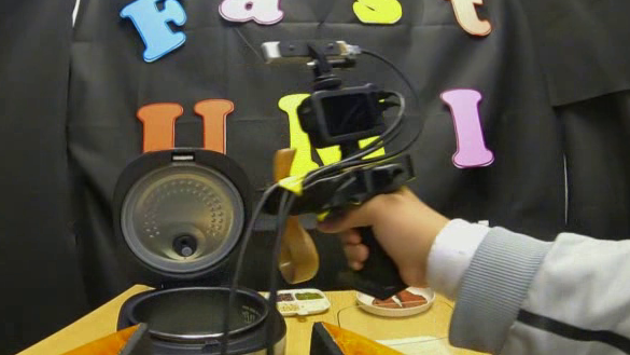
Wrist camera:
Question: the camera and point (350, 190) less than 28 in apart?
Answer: yep

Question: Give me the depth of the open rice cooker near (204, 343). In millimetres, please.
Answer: about 344 mm

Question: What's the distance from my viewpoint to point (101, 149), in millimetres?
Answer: about 959 mm

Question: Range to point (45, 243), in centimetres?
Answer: about 79.9 cm

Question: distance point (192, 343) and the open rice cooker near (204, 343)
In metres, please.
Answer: about 0.014 m

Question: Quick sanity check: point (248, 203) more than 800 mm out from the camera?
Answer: nope

